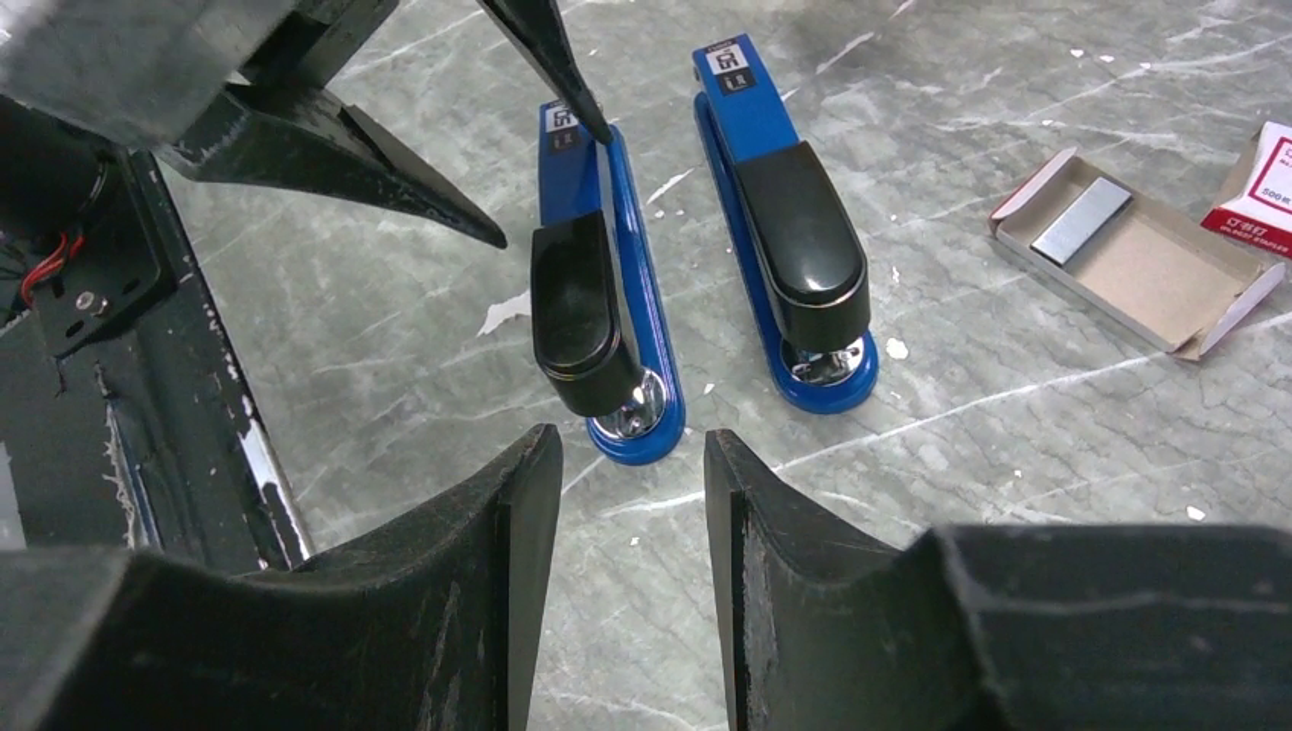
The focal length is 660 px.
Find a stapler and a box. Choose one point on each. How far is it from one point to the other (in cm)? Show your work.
Stapler: at (604, 351), depth ≈ 18.9 cm
Box: at (1176, 282), depth ≈ 21.8 cm
Difference in the image plane ≈ 19.0 cm
Depth difference = 21.8 - 18.9 = 2.9 cm
Total distance = √(difference in the image plane² + depth difference²) = √(19.0² + 2.9²) = 19.2 cm
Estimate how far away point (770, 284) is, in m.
0.190
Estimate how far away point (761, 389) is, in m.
0.241
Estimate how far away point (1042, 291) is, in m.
0.229
